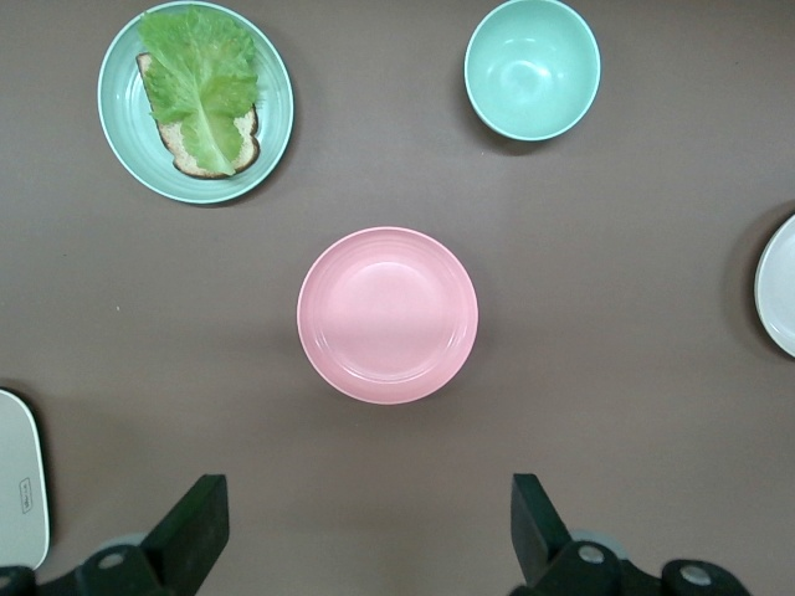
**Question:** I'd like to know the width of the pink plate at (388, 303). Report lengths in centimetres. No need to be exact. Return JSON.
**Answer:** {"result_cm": 20}

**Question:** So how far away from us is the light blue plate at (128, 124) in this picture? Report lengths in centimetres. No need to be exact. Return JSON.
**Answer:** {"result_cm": 51}

